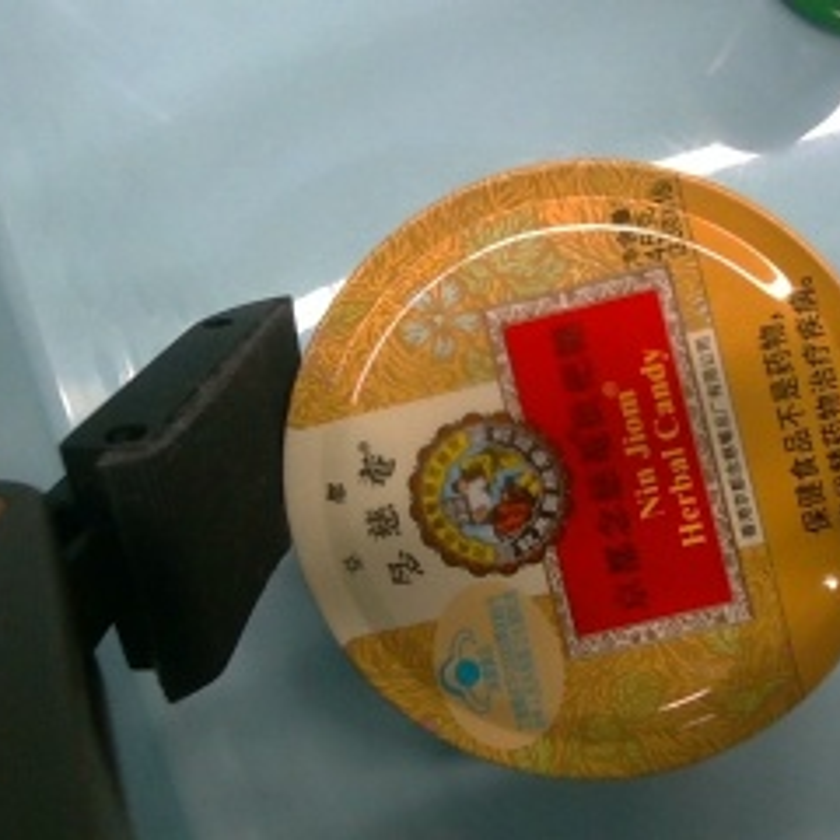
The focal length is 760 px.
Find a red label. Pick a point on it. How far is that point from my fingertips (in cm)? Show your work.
Where the fingertips would meet: at (561, 387), depth ~ 10.8 cm
Red label: at (596, 379), depth ~ 7.4 cm
Ahead = object depth - fingertip depth = 7.4 - 10.8 = -3.4 cm
Right of the fingertips ~ 0.2 cm
Down from the fingertips ~ 0.1 cm
Total distance = sqrt(ahead**2 + right**2 + down**2) = sqrt((-3.4)**2 + 0.2**2 + 0.1**2) = 3.4 cm
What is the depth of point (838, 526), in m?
0.073
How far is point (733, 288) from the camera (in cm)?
7.4
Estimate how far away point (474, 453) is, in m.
0.075
